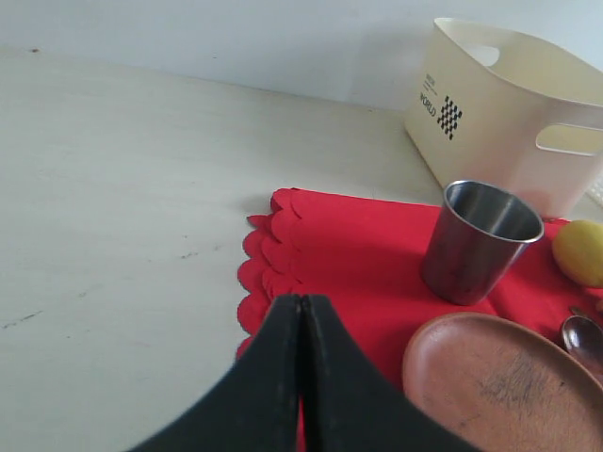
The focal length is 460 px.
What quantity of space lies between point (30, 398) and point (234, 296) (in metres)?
0.133

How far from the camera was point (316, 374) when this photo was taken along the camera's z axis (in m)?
0.081

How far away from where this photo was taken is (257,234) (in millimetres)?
390

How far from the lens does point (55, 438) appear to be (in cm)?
23.6

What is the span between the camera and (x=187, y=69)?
62.4cm

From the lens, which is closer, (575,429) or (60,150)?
(575,429)

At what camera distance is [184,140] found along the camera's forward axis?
49.4 centimetres

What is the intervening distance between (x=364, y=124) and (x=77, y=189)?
1.211ft

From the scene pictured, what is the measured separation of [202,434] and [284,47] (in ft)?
1.975

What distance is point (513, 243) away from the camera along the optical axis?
0.324 meters

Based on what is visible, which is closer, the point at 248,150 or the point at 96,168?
the point at 96,168

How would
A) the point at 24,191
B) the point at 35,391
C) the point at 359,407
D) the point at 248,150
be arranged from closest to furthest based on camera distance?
1. the point at 359,407
2. the point at 35,391
3. the point at 24,191
4. the point at 248,150

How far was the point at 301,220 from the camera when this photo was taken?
0.415 meters

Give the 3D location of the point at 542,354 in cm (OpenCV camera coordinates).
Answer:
(16.8, 10.4, 32.5)

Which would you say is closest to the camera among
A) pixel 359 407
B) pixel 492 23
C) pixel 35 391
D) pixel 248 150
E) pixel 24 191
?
pixel 359 407

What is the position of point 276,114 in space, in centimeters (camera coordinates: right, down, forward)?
(-3.0, -11.6, 59.2)

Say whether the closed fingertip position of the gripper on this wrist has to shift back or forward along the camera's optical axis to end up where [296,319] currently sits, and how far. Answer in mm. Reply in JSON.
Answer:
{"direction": "back", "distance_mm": 20}

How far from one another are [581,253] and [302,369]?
0.395 metres

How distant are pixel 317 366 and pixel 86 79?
573 mm

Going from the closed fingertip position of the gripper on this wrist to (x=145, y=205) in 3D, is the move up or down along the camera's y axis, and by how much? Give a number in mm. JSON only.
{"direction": "up", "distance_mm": 31}

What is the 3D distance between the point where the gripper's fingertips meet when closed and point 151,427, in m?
0.175

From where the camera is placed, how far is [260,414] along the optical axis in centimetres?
6.7

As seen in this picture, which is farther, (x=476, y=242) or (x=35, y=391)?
(x=476, y=242)

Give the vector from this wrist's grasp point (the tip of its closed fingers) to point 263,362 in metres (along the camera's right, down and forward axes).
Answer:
(-0.008, -0.004, -0.037)

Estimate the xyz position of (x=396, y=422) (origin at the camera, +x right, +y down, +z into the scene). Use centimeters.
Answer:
(1.3, 3.0, 6.5)

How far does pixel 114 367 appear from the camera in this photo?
0.893 feet

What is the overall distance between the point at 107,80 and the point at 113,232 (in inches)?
11.30
